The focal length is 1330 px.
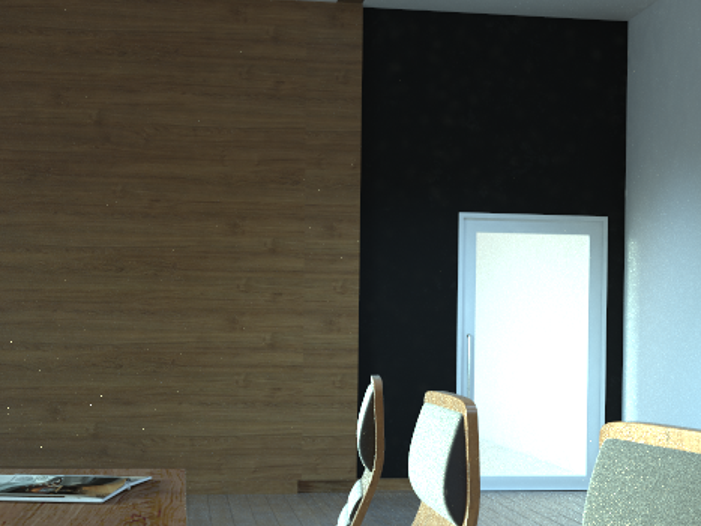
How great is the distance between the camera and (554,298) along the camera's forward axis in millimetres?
10435

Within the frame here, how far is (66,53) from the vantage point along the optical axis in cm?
993

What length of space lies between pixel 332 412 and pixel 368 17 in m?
3.04

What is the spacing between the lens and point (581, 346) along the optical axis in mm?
10446

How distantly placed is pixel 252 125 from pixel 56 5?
1.66 metres

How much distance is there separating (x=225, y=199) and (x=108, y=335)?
52.5 inches

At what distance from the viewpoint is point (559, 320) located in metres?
10.4

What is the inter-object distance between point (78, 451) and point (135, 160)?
219 centimetres

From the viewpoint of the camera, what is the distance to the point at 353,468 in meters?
10.0

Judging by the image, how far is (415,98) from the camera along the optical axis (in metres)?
10.3

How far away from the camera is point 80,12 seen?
9.95m

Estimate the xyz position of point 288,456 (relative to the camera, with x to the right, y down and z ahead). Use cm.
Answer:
(-46, 146, 999)

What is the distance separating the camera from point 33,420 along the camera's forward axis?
9.77 m

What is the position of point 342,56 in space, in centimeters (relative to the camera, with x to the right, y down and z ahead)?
(-5, -156, 1019)

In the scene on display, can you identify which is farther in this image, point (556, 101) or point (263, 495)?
point (556, 101)

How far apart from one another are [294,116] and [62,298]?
2193mm

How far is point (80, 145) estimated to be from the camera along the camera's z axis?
991 cm

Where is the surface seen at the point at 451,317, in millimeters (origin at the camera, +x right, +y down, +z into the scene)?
(782, 427, 10298)

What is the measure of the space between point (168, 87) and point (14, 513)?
7.21m

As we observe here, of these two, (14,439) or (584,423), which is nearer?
(14,439)
